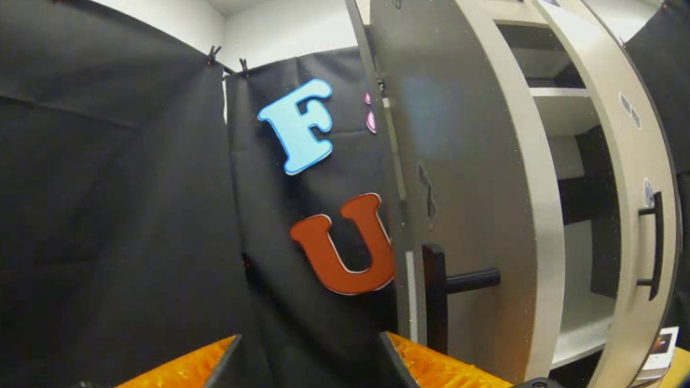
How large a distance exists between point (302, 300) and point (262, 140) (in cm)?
61.4

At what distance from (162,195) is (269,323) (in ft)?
1.95

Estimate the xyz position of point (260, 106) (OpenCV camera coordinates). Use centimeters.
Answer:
(-28.7, -34.6, 97.9)

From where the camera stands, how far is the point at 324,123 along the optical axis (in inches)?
37.34

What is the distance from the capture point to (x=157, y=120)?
0.63m

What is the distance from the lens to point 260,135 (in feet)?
3.17

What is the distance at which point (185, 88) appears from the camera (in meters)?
0.73

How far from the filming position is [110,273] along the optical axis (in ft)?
1.52

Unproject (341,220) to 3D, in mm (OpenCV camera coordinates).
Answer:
(-10, 91, 913)

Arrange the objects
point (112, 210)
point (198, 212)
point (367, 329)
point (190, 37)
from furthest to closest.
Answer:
point (190, 37)
point (367, 329)
point (198, 212)
point (112, 210)

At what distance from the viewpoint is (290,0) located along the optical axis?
1311mm

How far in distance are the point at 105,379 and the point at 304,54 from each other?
1.30 m

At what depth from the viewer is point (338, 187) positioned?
36.51 inches

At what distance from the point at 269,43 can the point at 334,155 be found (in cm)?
84.4

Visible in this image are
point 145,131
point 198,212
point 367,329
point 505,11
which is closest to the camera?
point 505,11

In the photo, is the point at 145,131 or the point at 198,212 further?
the point at 198,212

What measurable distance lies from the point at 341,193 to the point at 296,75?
19.85 inches

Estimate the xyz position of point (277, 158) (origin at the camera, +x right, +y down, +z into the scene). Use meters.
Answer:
(-0.219, -0.135, 0.965)

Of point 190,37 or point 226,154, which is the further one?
point 190,37

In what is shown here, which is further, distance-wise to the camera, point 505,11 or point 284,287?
point 284,287

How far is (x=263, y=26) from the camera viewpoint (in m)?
1.32

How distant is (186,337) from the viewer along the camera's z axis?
23.57 inches

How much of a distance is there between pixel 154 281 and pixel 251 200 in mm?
433
